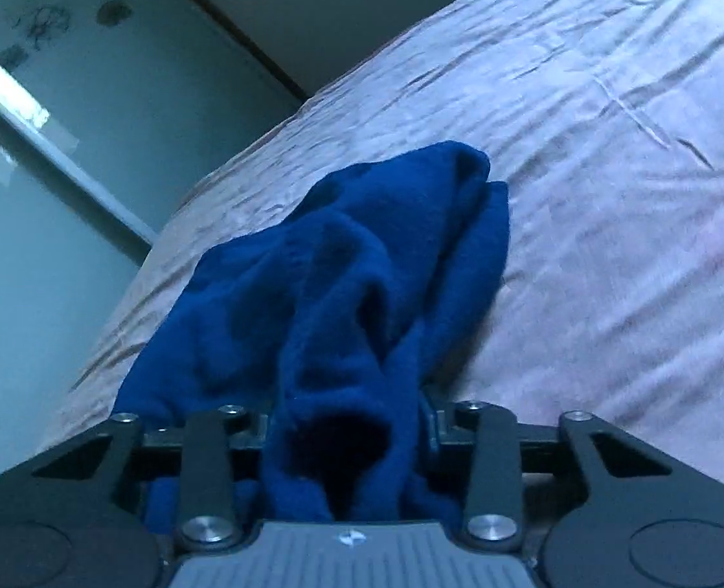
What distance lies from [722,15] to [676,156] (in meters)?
0.101

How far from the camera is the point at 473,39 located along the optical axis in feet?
1.187

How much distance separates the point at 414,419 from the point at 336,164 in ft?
1.016

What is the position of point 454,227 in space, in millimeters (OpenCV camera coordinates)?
(30, -22, 155)

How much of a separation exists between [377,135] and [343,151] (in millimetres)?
41

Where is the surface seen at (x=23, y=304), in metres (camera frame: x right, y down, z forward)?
(-0.741, 0.030, 0.872)

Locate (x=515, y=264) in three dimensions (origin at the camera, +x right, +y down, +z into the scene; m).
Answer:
(0.052, -0.010, 0.158)

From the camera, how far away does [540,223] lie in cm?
16.7

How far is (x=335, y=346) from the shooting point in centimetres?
11.5

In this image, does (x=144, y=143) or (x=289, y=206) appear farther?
(x=144, y=143)

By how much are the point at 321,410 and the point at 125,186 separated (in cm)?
120.0

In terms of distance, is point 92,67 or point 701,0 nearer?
point 701,0

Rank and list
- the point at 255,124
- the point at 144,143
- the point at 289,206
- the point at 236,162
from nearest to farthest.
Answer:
the point at 289,206 < the point at 236,162 < the point at 144,143 < the point at 255,124

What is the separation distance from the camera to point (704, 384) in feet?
0.298

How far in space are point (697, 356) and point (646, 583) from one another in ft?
0.242

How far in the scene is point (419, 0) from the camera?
1.238 metres

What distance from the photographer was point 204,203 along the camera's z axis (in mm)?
725

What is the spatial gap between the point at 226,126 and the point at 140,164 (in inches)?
13.25

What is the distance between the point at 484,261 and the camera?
0.494 ft

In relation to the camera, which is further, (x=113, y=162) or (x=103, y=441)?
(x=113, y=162)

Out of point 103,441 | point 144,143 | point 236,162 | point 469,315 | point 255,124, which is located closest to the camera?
point 103,441

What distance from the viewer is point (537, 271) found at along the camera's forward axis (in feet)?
0.513

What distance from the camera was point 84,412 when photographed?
477mm
